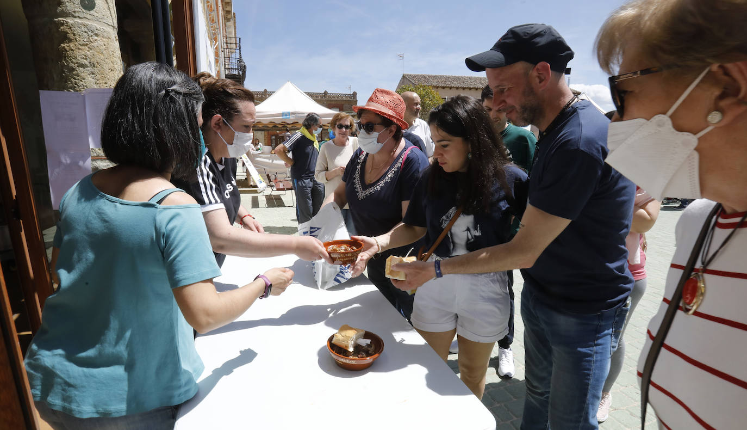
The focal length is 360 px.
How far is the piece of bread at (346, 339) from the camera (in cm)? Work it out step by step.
Edge pixels: (340, 327), (362, 337)
True span ≈ 10.4 cm
Apparent span = √((362 - 340)² + (337 - 327)²) = 24 px
Depth = focal length × true span / apparent span = 360 × 10.4 / 24 = 156.0 cm
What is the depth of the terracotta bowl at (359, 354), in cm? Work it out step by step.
Edge pixels: (326, 345), (384, 345)
True span ≈ 22.5 cm
Apparent span = 384 - 326 = 58 px
Depth = focal length × true span / apparent span = 360 × 22.5 / 58 = 139.7 cm
